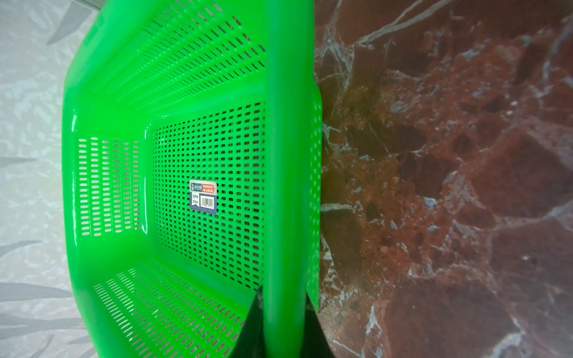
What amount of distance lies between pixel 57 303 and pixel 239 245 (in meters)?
0.432

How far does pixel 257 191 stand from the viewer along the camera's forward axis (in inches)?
6.61

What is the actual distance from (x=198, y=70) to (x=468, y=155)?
189 millimetres

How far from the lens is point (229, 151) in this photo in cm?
19.1

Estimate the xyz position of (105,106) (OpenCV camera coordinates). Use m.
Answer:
(-0.209, -0.083, 0.242)

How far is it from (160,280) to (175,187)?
98 millimetres

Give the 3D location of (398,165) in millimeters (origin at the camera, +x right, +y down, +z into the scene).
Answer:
(75, -9, 126)

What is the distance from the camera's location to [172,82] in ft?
0.613

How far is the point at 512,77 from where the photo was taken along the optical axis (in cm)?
9.6

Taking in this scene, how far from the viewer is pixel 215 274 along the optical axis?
0.660 ft

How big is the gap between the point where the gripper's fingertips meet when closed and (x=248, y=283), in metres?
0.090

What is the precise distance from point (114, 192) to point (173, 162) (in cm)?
9.5

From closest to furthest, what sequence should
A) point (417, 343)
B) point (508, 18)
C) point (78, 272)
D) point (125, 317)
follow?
point (508, 18), point (417, 343), point (125, 317), point (78, 272)

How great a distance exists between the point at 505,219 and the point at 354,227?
74mm

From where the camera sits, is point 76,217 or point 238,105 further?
point 76,217

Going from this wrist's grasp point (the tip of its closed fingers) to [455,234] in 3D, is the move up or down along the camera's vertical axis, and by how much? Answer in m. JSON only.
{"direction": "up", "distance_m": 0.022}

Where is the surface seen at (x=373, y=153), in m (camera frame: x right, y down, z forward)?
(0.063, -0.017, 0.134)

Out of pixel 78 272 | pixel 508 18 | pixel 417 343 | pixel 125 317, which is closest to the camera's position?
pixel 508 18

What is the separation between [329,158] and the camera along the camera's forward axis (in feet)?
0.501

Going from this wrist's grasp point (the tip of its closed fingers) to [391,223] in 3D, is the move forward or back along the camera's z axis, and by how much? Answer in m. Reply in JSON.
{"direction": "forward", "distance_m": 0.035}

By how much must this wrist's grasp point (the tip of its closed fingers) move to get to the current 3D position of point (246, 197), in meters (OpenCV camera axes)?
(-0.028, -0.037, 0.081)

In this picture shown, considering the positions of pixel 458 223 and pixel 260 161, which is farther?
pixel 260 161

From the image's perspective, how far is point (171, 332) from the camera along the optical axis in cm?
15.4

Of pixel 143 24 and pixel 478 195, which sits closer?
pixel 478 195

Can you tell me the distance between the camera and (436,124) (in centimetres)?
11.4

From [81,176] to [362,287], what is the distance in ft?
1.045

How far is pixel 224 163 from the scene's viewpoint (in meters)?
0.194
